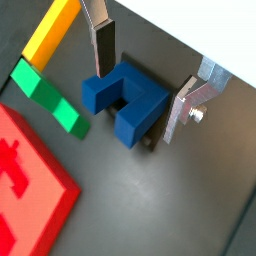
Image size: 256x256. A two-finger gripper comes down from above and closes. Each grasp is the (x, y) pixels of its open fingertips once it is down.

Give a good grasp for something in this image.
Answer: [[37, 112], [56, 80]]

